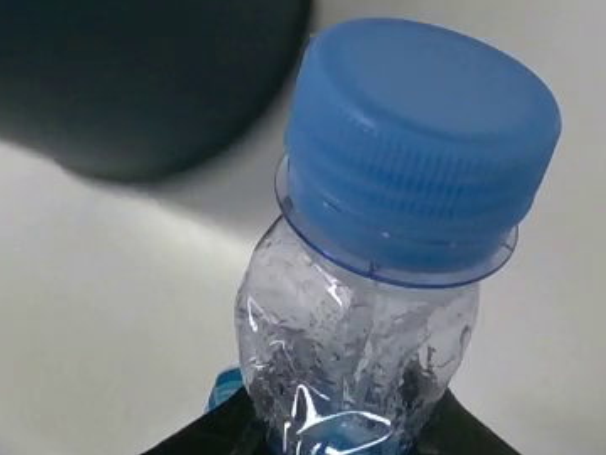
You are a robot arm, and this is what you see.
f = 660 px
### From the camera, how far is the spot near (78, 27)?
11.2 in

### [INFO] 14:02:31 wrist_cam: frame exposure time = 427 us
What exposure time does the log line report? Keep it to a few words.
427 us

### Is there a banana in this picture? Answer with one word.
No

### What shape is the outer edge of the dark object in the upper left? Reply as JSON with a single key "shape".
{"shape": "rounded"}

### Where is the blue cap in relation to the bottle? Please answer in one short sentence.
The blue cap is on top of the bottle.

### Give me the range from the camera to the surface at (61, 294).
18.4 in

